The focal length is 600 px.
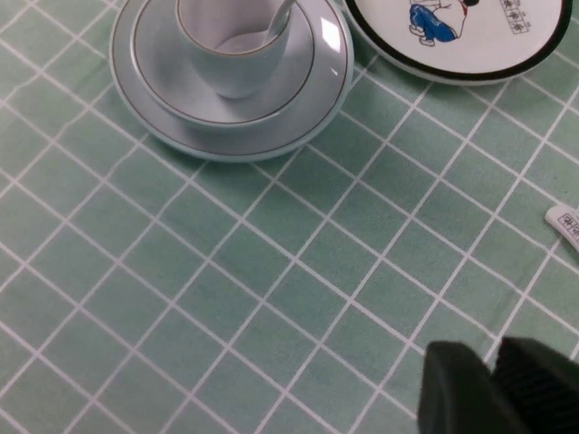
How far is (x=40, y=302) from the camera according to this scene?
1.292 ft

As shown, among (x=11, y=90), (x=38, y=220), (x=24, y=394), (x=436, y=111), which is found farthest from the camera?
(x=436, y=111)

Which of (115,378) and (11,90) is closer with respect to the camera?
(115,378)

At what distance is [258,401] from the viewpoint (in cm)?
38.8

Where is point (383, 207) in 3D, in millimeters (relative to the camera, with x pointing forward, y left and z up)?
(445, -69, 7)

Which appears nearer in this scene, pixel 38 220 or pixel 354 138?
pixel 38 220

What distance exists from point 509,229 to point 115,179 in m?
0.29

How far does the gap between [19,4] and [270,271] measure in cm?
28.9

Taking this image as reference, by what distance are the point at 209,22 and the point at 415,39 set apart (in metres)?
0.18

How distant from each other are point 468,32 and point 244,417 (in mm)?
347

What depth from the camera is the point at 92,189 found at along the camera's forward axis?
424mm

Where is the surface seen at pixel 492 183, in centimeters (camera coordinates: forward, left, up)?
(46.3, -15.3, 2.5)

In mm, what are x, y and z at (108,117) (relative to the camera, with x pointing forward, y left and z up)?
(445, 134, 74)

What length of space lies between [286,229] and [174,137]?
0.338ft

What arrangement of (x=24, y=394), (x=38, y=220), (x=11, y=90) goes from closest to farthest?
1. (x=24, y=394)
2. (x=38, y=220)
3. (x=11, y=90)

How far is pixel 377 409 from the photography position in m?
0.39

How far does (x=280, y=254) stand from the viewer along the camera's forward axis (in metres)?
0.42

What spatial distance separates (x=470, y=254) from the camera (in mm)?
441

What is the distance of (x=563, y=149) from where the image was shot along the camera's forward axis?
0.48 m

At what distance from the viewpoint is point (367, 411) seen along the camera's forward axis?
393 mm

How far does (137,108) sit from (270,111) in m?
0.10

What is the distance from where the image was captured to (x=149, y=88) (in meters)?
0.40

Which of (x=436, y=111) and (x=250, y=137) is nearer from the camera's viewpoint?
(x=250, y=137)
